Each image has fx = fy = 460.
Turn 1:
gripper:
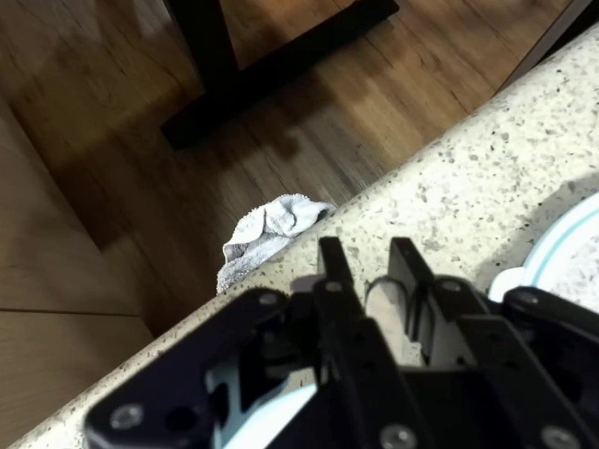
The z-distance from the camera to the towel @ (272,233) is 13.7 in.
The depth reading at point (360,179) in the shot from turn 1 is 45.3 in.
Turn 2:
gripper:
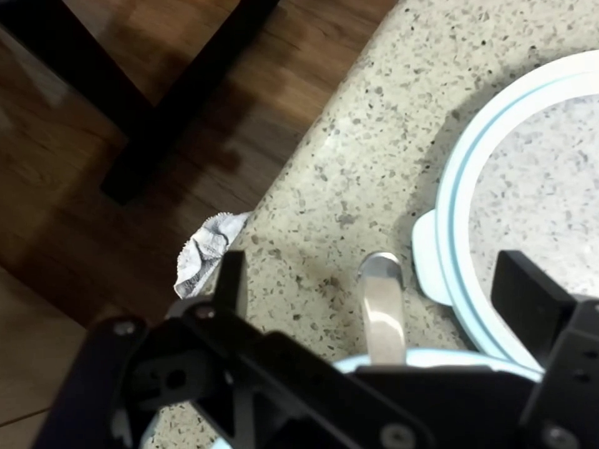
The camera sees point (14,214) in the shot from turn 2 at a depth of 46.3 in.
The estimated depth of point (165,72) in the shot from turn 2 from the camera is 49.7 in.
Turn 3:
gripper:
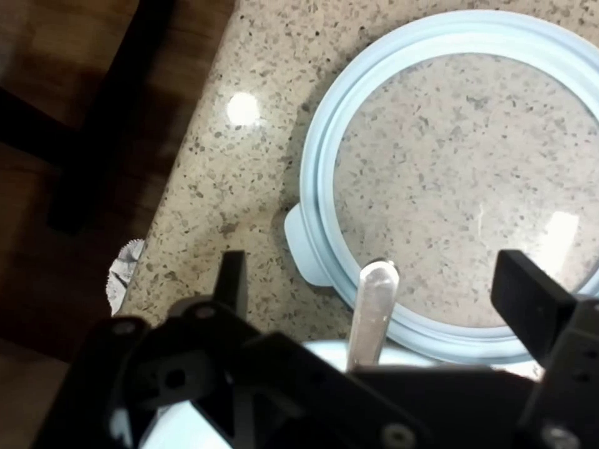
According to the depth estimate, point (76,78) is 48.6 in from the camera.
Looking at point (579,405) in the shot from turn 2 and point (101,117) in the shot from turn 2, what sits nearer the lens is point (579,405) in the shot from turn 2.
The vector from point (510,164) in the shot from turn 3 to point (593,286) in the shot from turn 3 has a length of 3.0 in.
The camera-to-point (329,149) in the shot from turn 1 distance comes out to 46.2 in.
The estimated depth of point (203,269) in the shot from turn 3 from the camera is 10.1 in.
